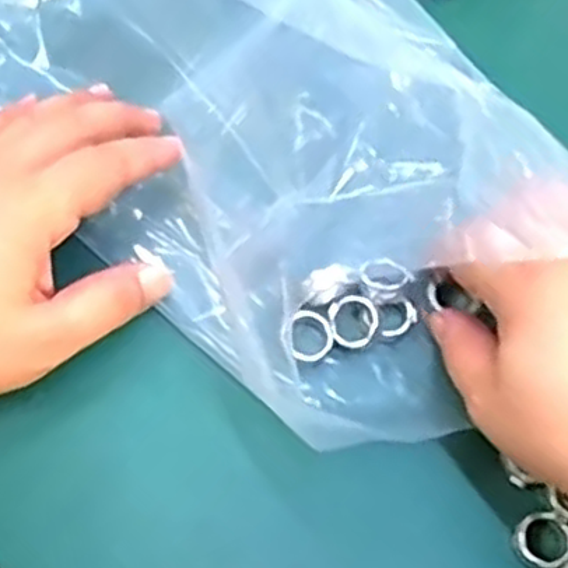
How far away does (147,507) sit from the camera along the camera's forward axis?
31.2 centimetres

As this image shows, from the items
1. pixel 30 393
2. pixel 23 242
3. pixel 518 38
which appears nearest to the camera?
pixel 23 242

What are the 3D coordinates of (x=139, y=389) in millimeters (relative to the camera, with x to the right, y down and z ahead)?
(-55, 40, 326)

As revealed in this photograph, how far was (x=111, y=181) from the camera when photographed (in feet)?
1.030

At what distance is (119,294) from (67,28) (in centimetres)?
11.9

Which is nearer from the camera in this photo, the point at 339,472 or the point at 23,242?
the point at 23,242

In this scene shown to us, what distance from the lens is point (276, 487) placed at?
1.041 ft

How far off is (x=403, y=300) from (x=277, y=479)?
85mm

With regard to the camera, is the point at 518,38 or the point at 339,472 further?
the point at 518,38

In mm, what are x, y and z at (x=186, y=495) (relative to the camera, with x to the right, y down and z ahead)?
(-35, 77, 314)

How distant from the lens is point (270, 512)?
0.314m

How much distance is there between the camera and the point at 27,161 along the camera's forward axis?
0.306m

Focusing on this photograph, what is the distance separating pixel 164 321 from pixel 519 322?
131 millimetres

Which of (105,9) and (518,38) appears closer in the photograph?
(105,9)

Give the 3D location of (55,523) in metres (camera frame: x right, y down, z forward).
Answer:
(-0.082, 0.086, 0.307)

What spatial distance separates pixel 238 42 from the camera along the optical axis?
0.340 m

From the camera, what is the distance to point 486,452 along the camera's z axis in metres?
0.331

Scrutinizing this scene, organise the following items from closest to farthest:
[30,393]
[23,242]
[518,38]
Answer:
[23,242] < [30,393] < [518,38]

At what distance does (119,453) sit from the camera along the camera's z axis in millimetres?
317

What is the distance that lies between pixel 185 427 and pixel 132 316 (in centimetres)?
4.6

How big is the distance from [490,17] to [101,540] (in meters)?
0.277

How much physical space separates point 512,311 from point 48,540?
0.178 m

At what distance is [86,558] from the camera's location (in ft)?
0.997
